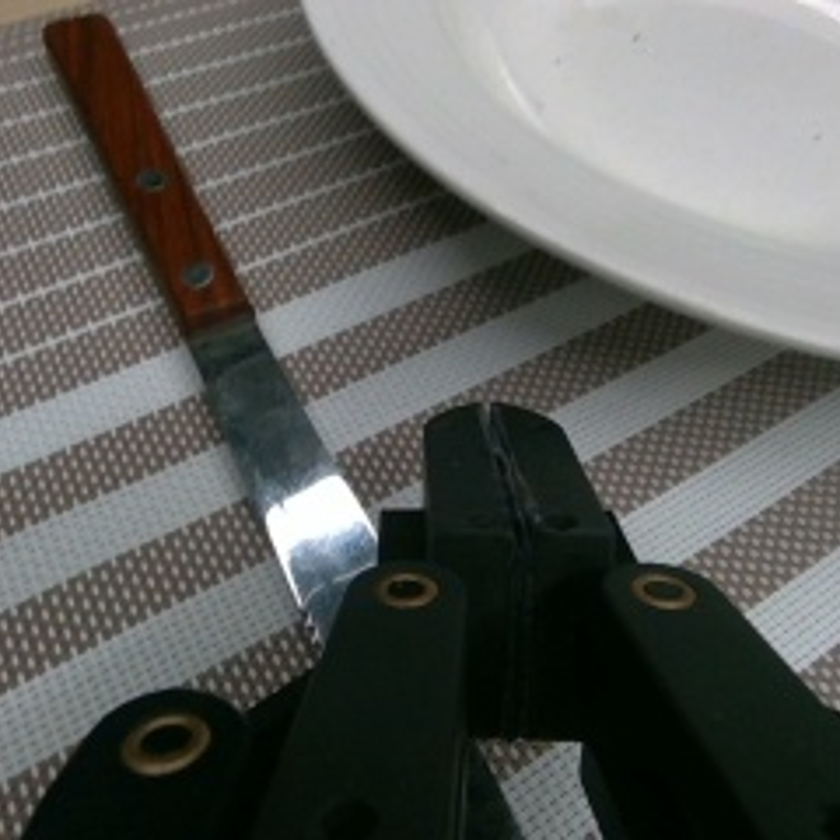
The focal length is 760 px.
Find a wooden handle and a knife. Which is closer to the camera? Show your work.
Wooden handle: pixel (92, 61), depth ≈ 16.6 cm
Knife: pixel (302, 498), depth ≈ 12.2 cm
Compare the depths: 12.2 < 16.6
Closer: knife
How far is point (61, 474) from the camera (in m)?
0.124
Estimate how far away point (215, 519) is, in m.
0.122
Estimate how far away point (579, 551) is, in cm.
7.6
